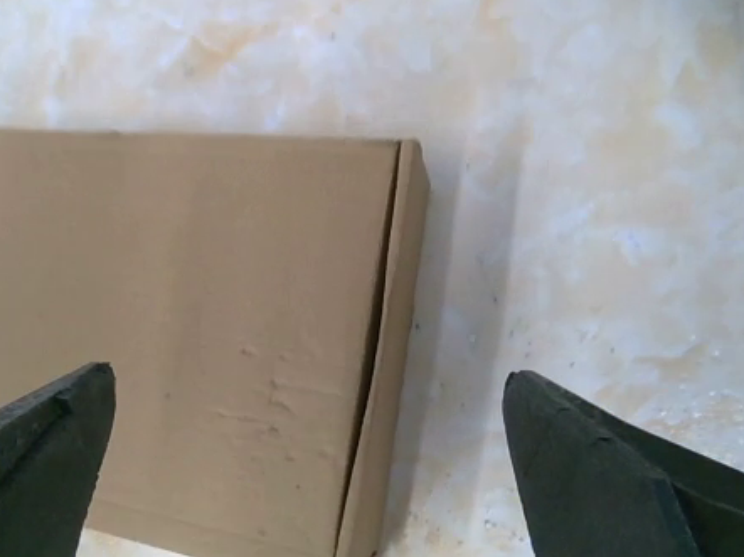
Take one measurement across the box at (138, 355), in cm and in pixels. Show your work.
True span ≈ 17.7 cm
Edge pixels: (114, 533), (170, 134)
Span in pixels = √((170 − 114)² + (533 − 134)²) = 403 px
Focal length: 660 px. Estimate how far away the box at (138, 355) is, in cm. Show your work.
Distance = focal length × true span / span in pixels = 660 × 17.7 / 403 = 29.0 cm
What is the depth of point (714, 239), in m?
0.283
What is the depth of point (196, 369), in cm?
28.0
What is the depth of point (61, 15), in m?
0.419
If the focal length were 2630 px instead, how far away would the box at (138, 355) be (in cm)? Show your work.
Distance = focal length × true span / span in pixels = 2630 × 17.7 / 403 = 115.5 cm
